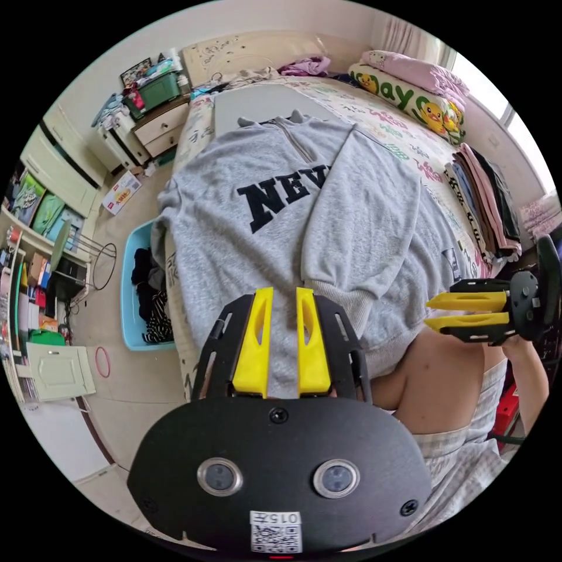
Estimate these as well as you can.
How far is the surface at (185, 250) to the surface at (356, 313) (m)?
Approx. 0.323 metres.
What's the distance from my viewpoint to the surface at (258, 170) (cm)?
Approx. 31.9 centimetres.
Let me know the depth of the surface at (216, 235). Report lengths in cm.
Approx. 28.7 centimetres.
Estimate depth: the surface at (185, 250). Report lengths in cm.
Approx. 28.6 centimetres.
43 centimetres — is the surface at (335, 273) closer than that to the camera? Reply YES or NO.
YES.
